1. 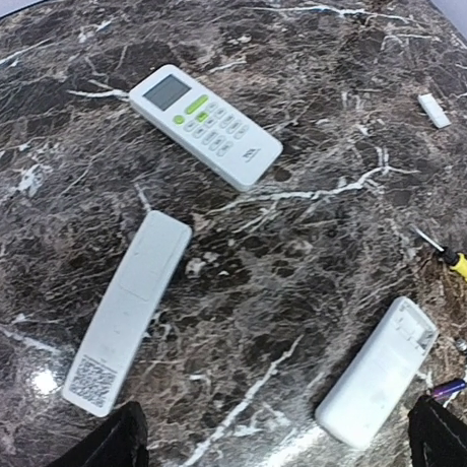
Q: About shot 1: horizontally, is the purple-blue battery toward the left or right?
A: Right.
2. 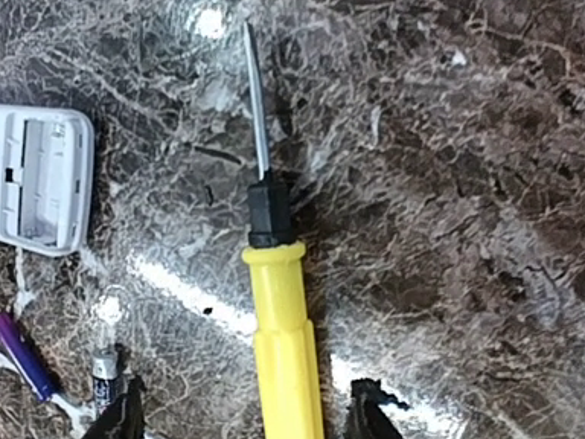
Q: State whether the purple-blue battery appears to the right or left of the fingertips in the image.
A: Left.
